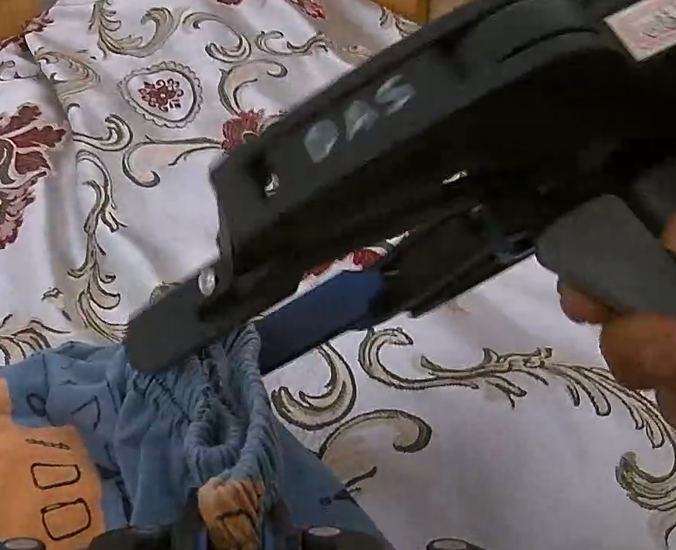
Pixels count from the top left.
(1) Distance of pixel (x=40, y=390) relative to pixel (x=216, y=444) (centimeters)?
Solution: 9.0
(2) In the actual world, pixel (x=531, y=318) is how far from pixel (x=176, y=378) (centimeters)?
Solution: 19.9
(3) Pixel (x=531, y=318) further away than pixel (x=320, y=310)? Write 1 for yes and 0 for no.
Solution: 1
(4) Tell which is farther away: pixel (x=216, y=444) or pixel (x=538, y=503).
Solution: pixel (x=538, y=503)
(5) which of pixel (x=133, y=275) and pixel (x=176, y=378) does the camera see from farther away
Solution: pixel (x=133, y=275)
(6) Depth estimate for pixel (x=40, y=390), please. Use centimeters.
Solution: 18.7
